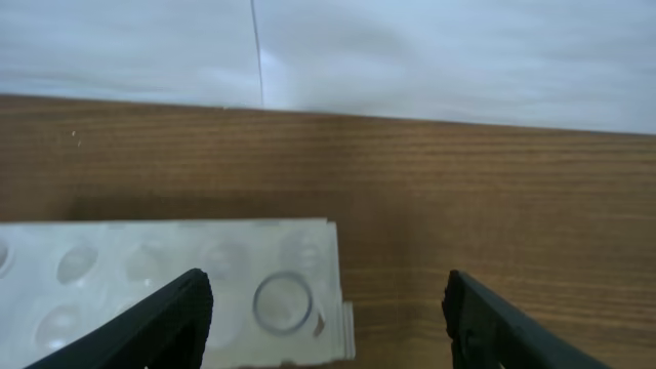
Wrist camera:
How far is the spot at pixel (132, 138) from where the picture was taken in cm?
27.0 centimeters
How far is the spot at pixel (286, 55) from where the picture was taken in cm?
24.2 centimeters
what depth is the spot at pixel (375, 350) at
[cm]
20.7 centimeters
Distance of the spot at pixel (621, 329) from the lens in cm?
22.4 centimeters
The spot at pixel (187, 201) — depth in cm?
24.5 centimeters
